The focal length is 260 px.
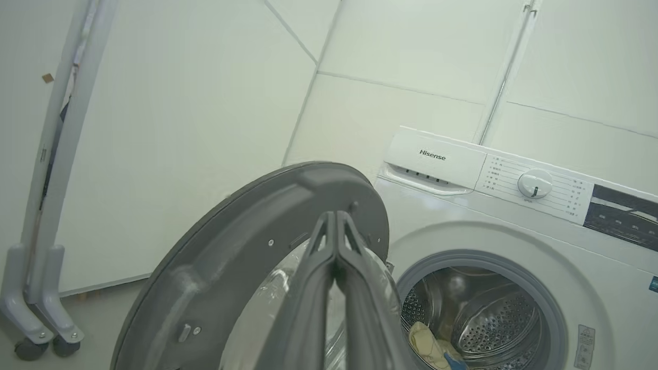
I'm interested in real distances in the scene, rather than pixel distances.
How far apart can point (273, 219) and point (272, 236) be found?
0.054ft

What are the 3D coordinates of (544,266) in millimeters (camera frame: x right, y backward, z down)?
(408, -476, 155)

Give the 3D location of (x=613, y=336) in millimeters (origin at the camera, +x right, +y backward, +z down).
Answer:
(502, -423, 269)

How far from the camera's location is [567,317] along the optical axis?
0.463 metres

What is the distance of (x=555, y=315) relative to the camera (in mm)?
471

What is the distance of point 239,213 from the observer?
0.235m

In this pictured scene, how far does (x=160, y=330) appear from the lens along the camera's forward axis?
19.7cm

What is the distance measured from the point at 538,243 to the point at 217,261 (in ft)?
1.817

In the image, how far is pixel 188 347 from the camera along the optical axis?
0.704 feet

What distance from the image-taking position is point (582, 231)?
0.445 metres

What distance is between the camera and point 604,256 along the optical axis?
1.417 ft

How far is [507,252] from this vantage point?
0.499 metres

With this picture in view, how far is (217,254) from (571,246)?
584 mm

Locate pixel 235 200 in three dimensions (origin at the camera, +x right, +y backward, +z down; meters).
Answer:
(-0.082, -0.229, 0.014)

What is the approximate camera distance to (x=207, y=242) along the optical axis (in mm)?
221

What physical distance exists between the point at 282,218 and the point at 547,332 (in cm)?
56.9

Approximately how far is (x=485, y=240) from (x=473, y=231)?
1.11 inches

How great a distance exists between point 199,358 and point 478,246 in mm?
508
